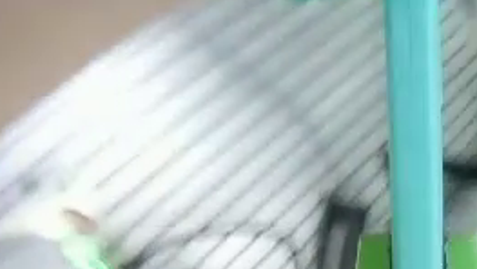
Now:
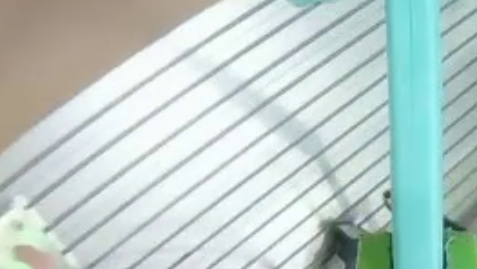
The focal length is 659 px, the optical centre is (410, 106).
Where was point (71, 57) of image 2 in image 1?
out of view
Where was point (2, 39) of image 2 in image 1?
out of view
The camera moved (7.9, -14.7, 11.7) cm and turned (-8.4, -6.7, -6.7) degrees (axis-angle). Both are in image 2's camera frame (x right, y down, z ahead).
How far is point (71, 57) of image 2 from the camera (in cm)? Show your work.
Match in image 1: out of view, so can't triangulate
Depth by eye ≈ 37.1 cm
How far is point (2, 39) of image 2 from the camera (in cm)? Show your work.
Match in image 1: out of view, so can't triangulate
Depth by eye ≈ 33.9 cm
